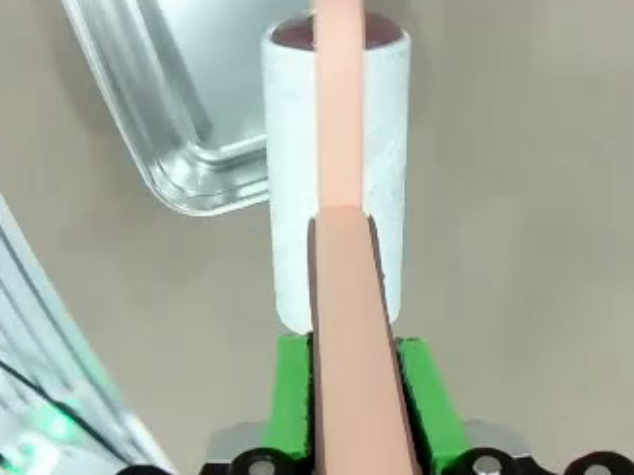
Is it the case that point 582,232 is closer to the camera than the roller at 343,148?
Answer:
nope
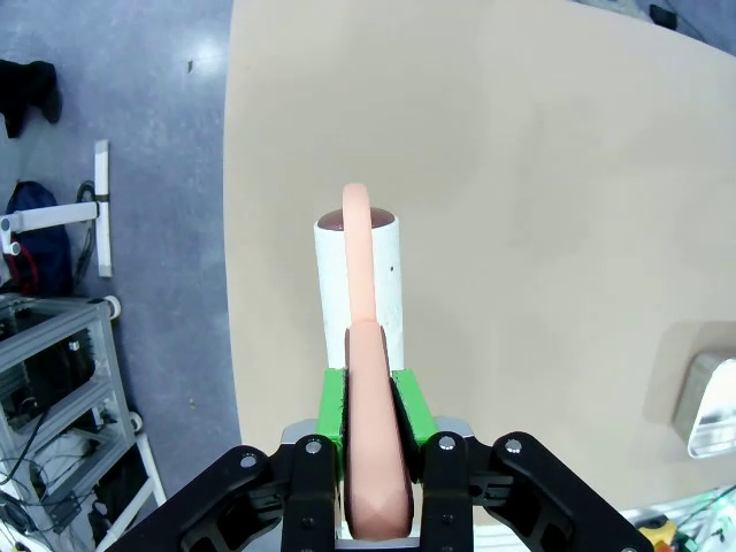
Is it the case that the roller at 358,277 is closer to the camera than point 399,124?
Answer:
yep
